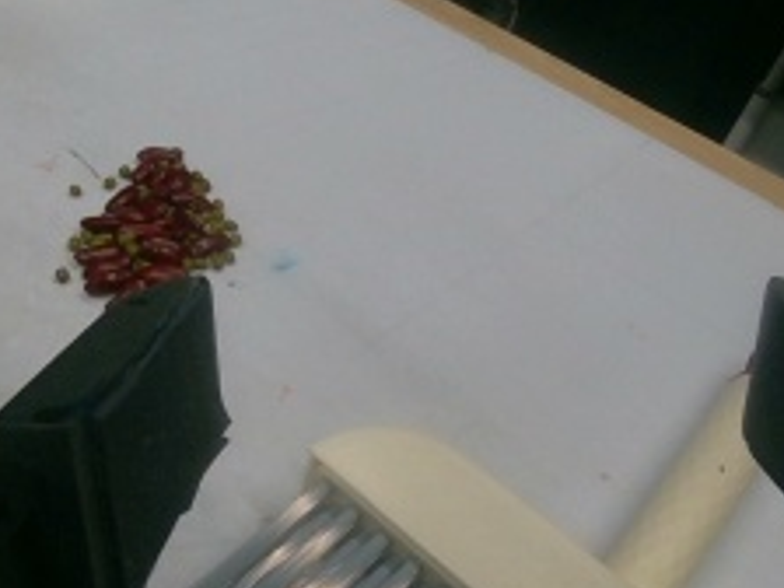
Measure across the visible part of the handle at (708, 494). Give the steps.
True span ~ 2.1 cm
Opposite edges: (672, 470), (730, 509)
Span in the image = sqrt((730 - 672)**2 + (509 - 470)**2) = 70 px
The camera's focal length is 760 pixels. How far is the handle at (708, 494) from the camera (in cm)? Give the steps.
Distance = focal length * true span / span in the image = 760 * 2.1 / 70 = 22.8 cm
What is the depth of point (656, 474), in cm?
24.5
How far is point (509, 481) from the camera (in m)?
0.226
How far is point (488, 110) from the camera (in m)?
0.418
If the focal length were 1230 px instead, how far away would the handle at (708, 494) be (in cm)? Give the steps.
Distance = focal length * true span / span in the image = 1230 * 2.1 / 70 = 36.9 cm
